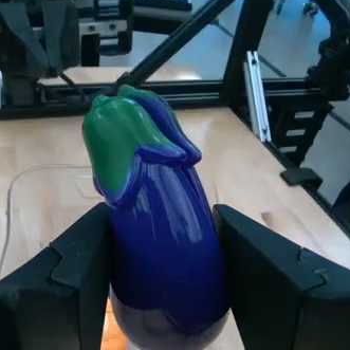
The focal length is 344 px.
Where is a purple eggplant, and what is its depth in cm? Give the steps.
Pixel: (155, 233)
Endpoints: (111, 218), (207, 200)
Size in pixels = sqrt((207 - 111)^2 + (218 - 200)^2) = 98 px
Actual size: about 2.6 cm
Distance = focal length * actual size / size in pixels = 344 * 2.6 / 98 = 9.1 cm
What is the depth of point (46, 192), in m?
0.412
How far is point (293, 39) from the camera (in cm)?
350.3
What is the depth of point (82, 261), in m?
0.068
